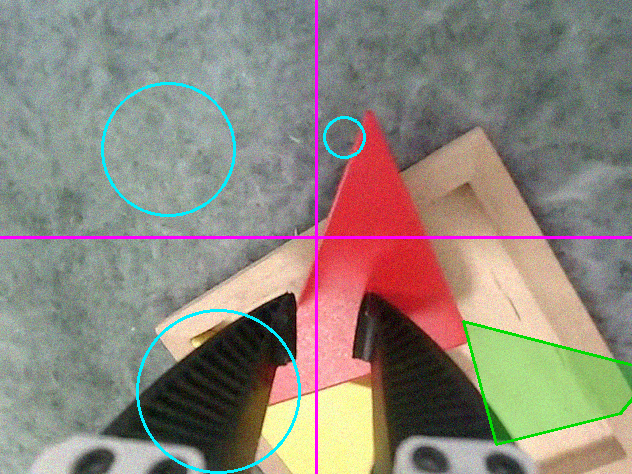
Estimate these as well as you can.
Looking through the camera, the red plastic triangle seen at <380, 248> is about 4.8 in away.
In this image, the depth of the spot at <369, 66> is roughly 4.8 in.
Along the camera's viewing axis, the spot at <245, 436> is 3.4 in out.
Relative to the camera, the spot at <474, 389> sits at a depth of 3.6 in.
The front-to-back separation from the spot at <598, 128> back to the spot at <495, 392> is 1.2 in.
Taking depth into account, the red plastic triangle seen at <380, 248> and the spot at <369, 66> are 1.9 in apart.
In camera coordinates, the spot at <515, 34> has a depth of 4.5 in.
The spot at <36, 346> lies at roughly 6.7 in from the camera.
